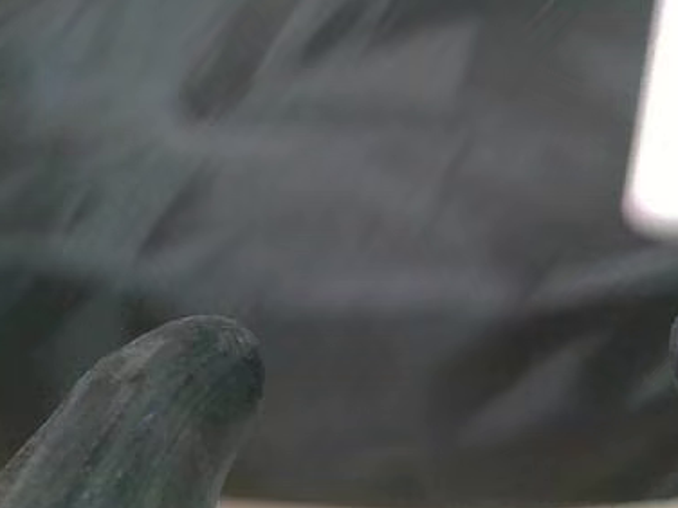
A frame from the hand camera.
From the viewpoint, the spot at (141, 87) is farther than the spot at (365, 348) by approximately 2 in.
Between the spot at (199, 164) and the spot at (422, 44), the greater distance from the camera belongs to the spot at (422, 44).
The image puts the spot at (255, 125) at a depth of 9 in.
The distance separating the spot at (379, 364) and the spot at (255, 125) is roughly 3 in.
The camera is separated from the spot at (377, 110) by 9 in.
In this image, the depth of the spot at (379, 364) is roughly 7 in.
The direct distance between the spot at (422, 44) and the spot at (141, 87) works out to 4 in.
